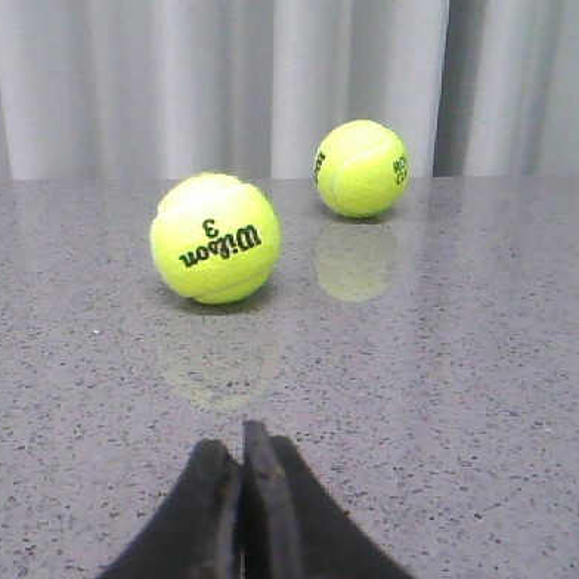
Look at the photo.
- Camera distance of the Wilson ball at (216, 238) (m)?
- around 0.358m
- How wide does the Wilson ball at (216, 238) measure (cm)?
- around 6.8cm
